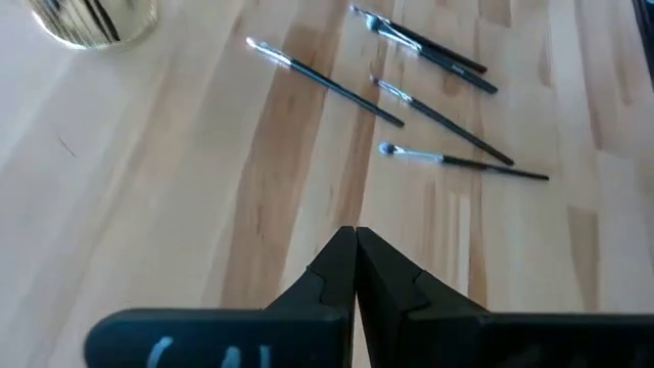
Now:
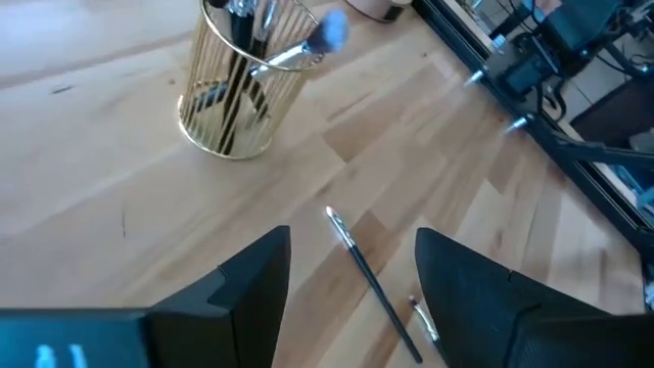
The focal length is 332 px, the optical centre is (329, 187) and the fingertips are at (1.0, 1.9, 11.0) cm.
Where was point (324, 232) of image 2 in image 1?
[257, 63]
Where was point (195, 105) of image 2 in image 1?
[52, 7]
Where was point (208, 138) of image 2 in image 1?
[89, 34]
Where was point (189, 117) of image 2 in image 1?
[54, 24]
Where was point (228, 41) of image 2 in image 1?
out of view
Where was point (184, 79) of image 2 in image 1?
out of view
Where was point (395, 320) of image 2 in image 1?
[365, 103]
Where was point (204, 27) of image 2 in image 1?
out of view
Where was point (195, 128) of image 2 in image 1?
[68, 32]
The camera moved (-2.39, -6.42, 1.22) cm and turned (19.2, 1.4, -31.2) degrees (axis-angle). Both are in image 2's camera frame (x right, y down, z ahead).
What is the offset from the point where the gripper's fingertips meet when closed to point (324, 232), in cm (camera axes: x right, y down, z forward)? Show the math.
In image 1: (257, 63)
Lens distortion: small
Without the rotation = (257, 63) rotated by (-19.2, -1.4, 31.2) degrees = (296, 155)
Disparity in y = 155 - 232 = -77 px
Pixels from centre = 155 - 187 = -32 px
Depth = (focal length · move down - pixels from centre · move ahead) / disparity = (332 · (-6.42) - (-32) · 1.22) / (-77) = (-2131.44 - (-39.04)) / (-77) = -2092.4 / (-77) = 27.2 cm
Right of the camera = (x - centre x) · depth / focal length = (324 - 329) · 27.2 / 332 = -0.4 cm
Down from the camera = (y - centre y) · depth / focal length = (232 - 187) · 27.2 / 332 = 3.7 cm
From the fingertips = (right, down, depth) - fingertips = (-0.4, 3.7, 27.2) - (1.0, 1.9, 11.0) = (-1.4, 1.8, 16.2) cm
Is that point where the fingertips would close? no
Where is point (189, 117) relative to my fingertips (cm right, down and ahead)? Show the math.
In image 1: (54, 24)
Lens distortion: small
Without the rotation = (54, 24) rotated by (-19.2, -1.4, 31.2) degrees = (165, 40)
Disparity in y = 40 - 117 = -77 px
Pixels from centre = 40 - 187 = -147 px
Depth = (focal length · move down - pixels from centre · move ahead) / disparity = (332 · (-6.42) - (-147) · 1.22) / (-77) = (-2131.44 - (-179.34)) / (-77) = -1952.1 / (-77) = 25.4 cm
Right of the camera = (x - centre x) · depth / focal length = (189 - 329) · 25.4 / 332 = -10.7 cm
Down from the camera = (y - centre y) · depth / focal length = (117 - 187) · 25.4 / 332 = -5.4 cm
From the fingertips = (right, down, depth) - fingertips = (-10.7, -5.4, 25.4) - (1.0, 1.9, 11.0) = (-11.7, -7.3, 14.4) cm
Is that point where the fingertips would close? no
